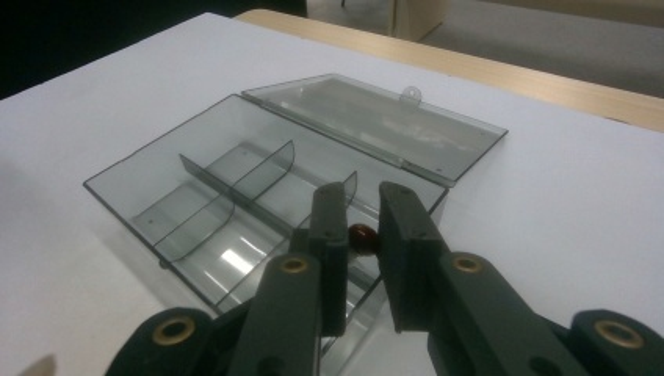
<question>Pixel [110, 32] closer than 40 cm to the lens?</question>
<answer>no</answer>
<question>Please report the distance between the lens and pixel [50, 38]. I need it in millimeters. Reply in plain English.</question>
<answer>Looking through the camera, pixel [50, 38] is about 572 mm away.</answer>
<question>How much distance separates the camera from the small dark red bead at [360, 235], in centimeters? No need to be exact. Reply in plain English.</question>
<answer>Measured from the camera, the small dark red bead at [360, 235] is 10 cm away.</answer>
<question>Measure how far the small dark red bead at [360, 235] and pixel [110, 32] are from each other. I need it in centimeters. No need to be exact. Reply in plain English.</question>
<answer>The distance of the small dark red bead at [360, 235] from pixel [110, 32] is about 75 cm.</answer>
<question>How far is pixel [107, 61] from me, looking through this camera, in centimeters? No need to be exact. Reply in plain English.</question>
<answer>The camera sees pixel [107, 61] at a depth of 43 cm.</answer>
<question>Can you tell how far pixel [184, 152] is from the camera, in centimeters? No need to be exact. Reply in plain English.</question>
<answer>Pixel [184, 152] sits 25 cm from the camera.</answer>
